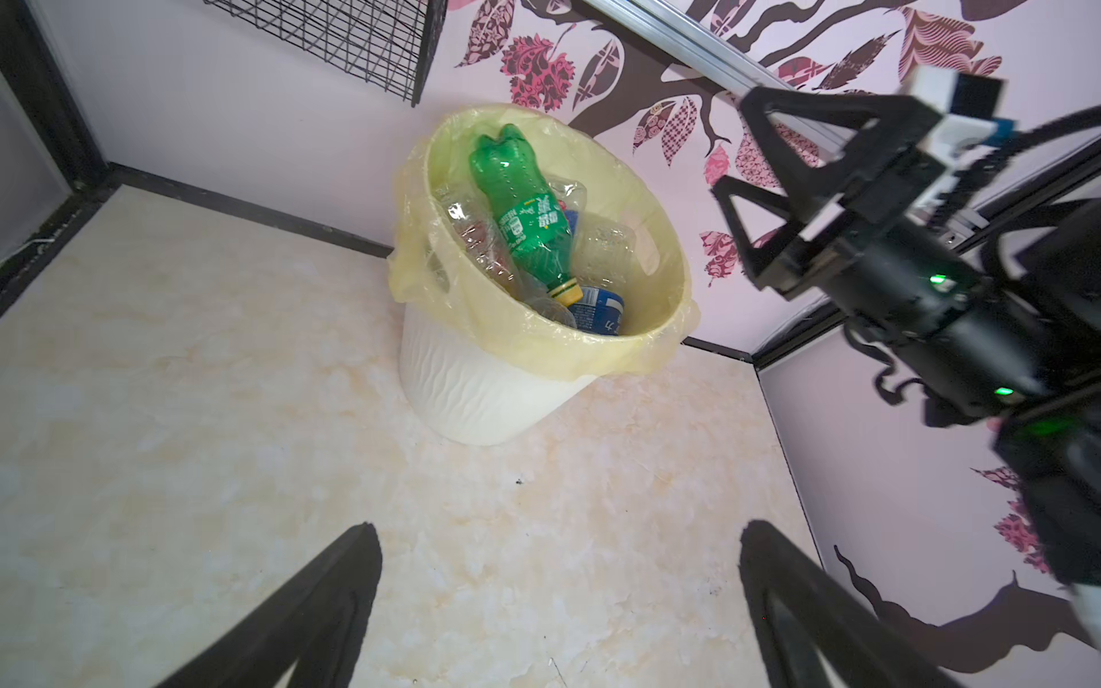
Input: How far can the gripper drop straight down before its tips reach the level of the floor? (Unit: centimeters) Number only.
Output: 40.0
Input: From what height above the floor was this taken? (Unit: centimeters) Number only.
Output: 49.6
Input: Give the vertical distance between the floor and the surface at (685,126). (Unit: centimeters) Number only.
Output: 32.6
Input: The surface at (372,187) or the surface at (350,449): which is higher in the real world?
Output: surface at (372,187)
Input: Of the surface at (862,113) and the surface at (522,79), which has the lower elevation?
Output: surface at (522,79)
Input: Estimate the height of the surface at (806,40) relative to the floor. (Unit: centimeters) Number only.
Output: 45.9
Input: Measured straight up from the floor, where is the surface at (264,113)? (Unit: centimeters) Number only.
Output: 12.8
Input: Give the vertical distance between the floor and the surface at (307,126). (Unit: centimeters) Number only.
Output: 13.1
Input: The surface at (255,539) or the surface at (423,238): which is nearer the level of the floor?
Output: surface at (255,539)
